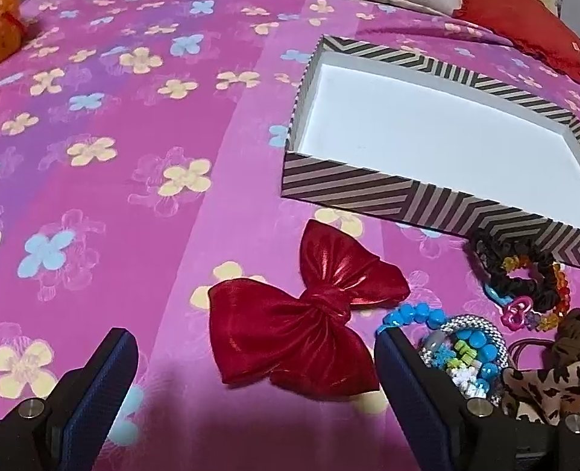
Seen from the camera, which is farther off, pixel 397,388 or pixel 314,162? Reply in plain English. Pixel 314,162 is more distant.
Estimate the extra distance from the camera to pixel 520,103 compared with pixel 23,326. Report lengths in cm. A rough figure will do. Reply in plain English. About 19 cm.
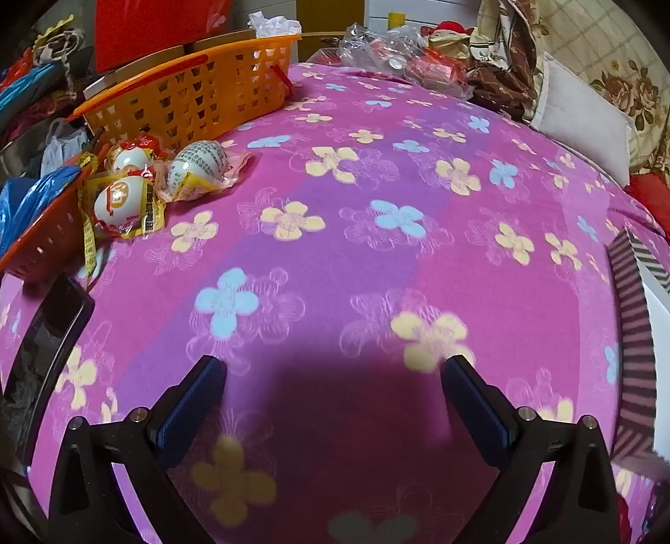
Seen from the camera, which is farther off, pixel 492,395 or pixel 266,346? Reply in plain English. Pixel 266,346 is more distant.
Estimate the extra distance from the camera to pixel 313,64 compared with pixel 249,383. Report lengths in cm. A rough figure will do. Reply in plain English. About 40 cm.
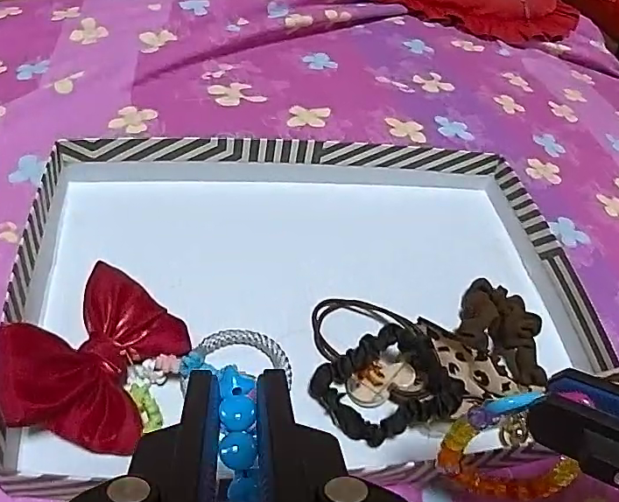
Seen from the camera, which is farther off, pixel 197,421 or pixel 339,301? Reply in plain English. Pixel 339,301 is more distant.
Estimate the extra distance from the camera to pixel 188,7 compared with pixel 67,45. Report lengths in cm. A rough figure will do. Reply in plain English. About 8 cm.
